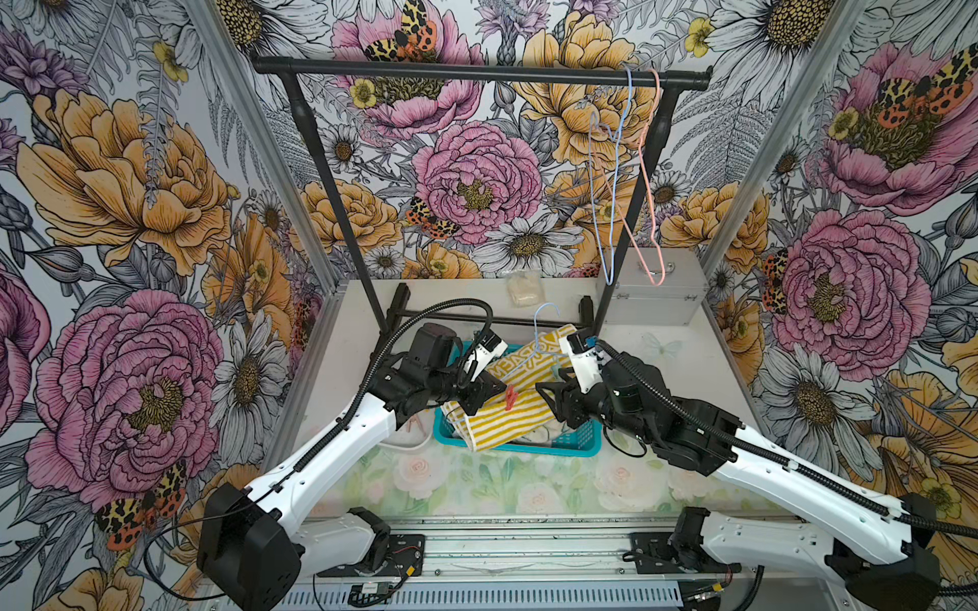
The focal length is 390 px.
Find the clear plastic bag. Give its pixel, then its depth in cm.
(525, 287), 119.6 cm
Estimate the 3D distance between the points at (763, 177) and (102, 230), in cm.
131.5
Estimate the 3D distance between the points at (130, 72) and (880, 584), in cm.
119.1
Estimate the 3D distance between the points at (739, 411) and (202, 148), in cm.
131.6
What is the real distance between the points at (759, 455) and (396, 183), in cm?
95.2
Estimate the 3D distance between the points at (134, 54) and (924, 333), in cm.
131.5
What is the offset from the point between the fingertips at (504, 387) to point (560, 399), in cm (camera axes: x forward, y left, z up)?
-16.5, -8.4, 1.1
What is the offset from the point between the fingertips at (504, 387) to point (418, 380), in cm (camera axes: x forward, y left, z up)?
-15.8, 13.5, 4.0
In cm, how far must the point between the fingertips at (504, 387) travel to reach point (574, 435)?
25.9
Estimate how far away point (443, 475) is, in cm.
85.2
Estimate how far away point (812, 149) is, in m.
0.830
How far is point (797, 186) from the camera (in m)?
0.867
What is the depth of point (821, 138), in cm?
80.6
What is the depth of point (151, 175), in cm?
62.5
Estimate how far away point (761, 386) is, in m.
0.994
